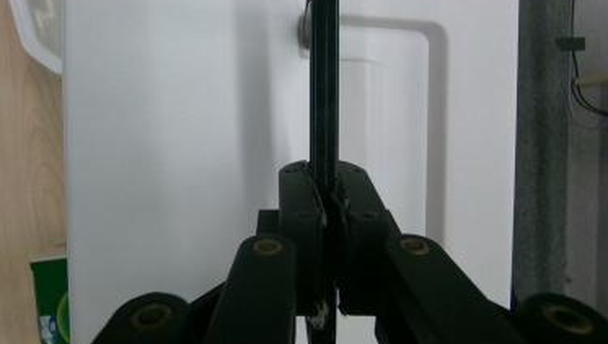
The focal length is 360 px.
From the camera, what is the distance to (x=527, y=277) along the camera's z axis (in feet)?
4.136

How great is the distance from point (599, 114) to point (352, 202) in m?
1.639

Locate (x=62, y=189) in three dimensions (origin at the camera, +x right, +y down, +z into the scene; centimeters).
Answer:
(-20.1, 1.5, 28.5)

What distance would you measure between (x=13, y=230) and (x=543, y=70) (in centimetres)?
147.0

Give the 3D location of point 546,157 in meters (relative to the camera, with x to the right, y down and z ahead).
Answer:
(0.842, -0.051, 1.254)

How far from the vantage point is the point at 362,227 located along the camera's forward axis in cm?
7.7

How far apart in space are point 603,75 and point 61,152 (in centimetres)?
157.7

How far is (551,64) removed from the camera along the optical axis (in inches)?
48.74

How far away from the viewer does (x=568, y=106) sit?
50.04 inches

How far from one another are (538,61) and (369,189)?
142.1cm

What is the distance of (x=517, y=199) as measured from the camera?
1223mm

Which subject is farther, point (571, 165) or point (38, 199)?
point (571, 165)

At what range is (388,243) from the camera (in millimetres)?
74

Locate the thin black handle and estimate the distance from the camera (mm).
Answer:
(323, 82), 93 mm

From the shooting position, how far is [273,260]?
0.068 meters

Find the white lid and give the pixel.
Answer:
[173, 141]

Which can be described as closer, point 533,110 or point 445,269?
point 445,269

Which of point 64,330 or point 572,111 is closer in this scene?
point 64,330

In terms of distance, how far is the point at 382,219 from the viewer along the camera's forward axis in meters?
0.079
